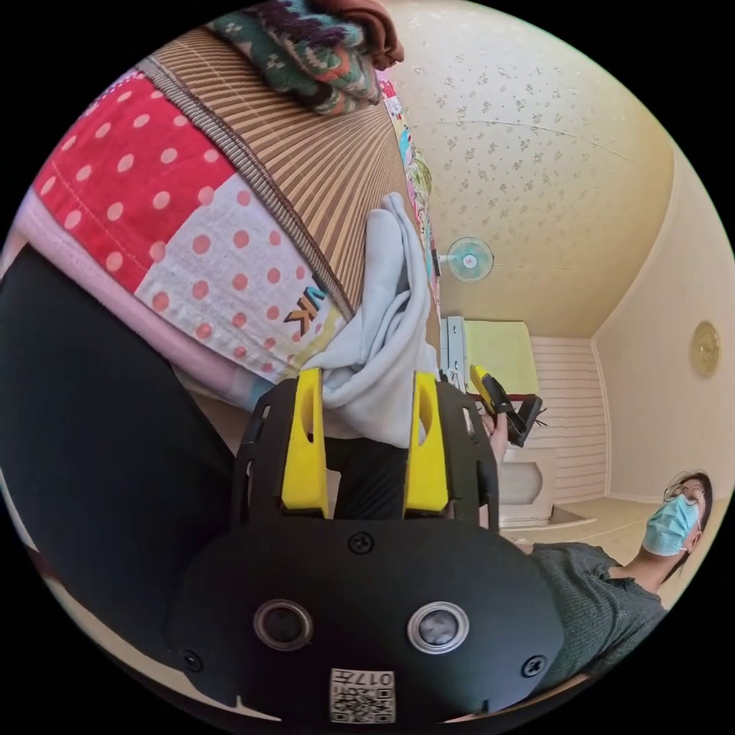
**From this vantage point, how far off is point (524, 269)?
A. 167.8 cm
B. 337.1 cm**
A. 167.8 cm

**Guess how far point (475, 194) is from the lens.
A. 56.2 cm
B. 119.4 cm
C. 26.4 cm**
B. 119.4 cm

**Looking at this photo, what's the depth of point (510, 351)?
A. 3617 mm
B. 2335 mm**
B. 2335 mm

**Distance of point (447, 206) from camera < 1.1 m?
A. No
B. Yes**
A. No

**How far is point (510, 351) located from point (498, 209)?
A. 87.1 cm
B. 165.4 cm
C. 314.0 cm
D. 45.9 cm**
B. 165.4 cm

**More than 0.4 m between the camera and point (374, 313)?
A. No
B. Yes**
A. No

